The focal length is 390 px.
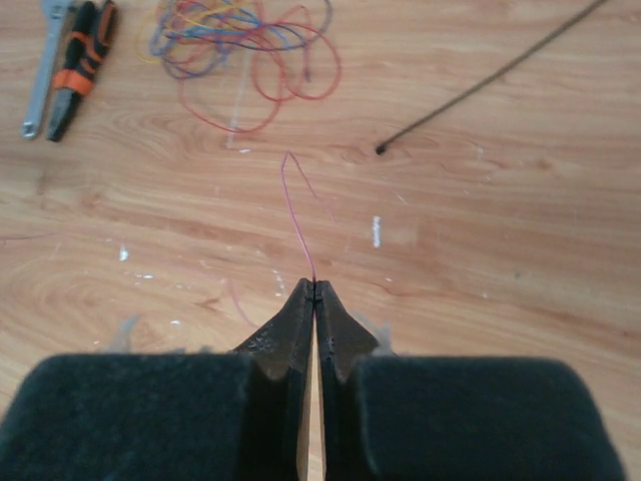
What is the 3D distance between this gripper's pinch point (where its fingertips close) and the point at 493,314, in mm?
183

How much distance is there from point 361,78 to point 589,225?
0.227 metres

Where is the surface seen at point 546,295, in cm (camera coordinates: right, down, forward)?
(15.8, 3.9, 26.7)

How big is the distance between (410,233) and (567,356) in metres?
0.133

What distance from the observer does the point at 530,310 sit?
267 millimetres

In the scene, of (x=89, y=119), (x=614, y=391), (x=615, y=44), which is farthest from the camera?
(x=89, y=119)

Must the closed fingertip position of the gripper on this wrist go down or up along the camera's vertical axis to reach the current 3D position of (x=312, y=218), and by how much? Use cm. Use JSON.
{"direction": "up", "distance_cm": 3.6}

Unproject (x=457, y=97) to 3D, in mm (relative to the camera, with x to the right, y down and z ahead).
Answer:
(119, -119, 330)

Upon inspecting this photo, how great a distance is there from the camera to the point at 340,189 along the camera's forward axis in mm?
338

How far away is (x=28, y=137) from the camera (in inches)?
19.06

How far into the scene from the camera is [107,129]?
0.450 metres

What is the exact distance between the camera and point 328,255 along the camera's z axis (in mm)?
323

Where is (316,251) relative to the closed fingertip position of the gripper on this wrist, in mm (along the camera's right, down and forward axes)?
(6, -9, 178)

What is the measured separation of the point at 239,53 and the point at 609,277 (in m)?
0.396

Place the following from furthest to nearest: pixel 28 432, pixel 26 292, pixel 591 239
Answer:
pixel 26 292 > pixel 591 239 > pixel 28 432

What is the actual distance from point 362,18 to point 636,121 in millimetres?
254

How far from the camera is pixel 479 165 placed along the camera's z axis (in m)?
0.307

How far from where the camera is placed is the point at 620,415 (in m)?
0.236

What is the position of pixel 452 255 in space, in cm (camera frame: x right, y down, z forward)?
(10.2, 1.3, 29.4)

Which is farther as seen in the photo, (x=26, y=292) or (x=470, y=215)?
(x=26, y=292)

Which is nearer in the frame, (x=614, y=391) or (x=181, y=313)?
(x=614, y=391)

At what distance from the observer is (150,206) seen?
0.396 meters

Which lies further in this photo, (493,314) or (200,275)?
(200,275)

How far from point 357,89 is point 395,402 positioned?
0.366 metres

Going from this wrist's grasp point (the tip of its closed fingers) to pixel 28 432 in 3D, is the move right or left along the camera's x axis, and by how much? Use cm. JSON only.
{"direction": "left", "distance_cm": 1.6}

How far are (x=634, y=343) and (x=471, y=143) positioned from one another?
177 millimetres

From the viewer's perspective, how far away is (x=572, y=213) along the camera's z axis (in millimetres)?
277
